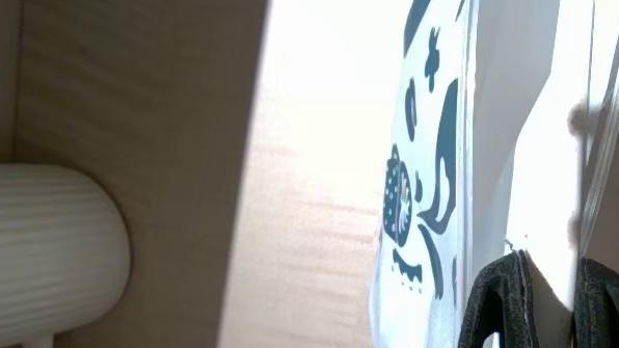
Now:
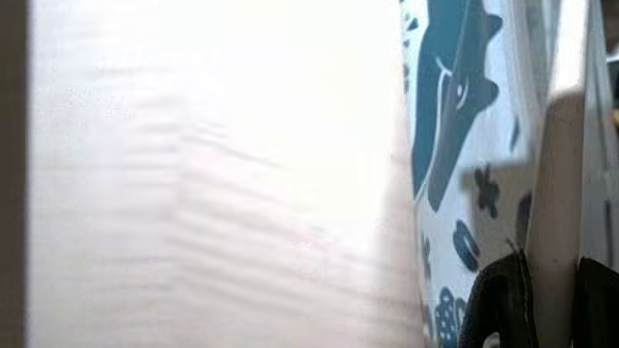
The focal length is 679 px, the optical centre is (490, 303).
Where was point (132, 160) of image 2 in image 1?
[353, 104]
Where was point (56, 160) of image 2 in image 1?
[281, 94]
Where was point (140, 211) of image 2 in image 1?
[353, 158]
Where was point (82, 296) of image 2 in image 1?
[285, 234]
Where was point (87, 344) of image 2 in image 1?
[283, 282]
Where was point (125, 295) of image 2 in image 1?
[325, 241]
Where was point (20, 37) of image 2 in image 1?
out of view
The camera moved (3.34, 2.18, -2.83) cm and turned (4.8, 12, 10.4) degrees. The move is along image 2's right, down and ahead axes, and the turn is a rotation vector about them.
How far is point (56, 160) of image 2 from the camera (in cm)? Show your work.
Match in image 1: (281, 94)
Lens distortion: small
Corrected for the turn = (281, 94) rotated by (-4.8, -12, -10.4) degrees = (86, 195)
Parallax in y = 195 − 160 = 35 px
Pixels from centre = 195 − 303 = -108 px
Depth = (focal length × move down − pixels from centre × move ahead) / parallax = (679 × 2.18 − (-108) × (-2.83)) / 35 = (1480.22 − 305.64) / 35 = 1174.58 / 35 = 33.6 cm
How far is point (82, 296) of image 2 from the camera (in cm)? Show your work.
Match in image 1: (285, 234)
Lens distortion: small
Corrected for the turn = (285, 234) rotated by (-4.8, -12, -10.4) degrees = (113, 342)
Parallax in y = 342 − 296 = 46 px
Pixels from centre = 342 − 303 = 39 px
Depth = (focal length × move down − pixels from centre × move ahead) / parallax = (679 × 2.18 − 39 × (-2.83)) / 46 = (1480.22 − (-110.37)) / 46 = 1590.59 / 46 = 34.6 cm
